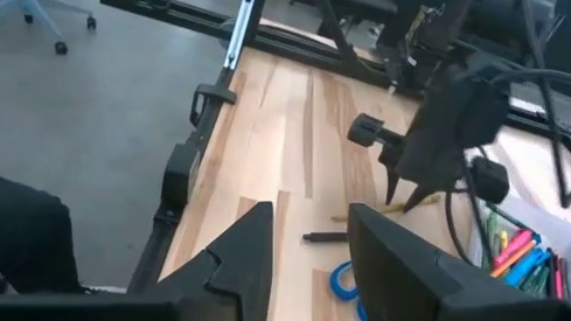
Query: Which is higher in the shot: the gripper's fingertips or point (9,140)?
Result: Point (9,140) is higher in the shot.
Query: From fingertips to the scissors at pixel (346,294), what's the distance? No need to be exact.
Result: Close to 11 in.
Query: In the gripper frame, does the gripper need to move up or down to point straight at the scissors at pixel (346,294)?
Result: Shift down.
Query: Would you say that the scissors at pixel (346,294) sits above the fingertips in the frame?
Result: No.
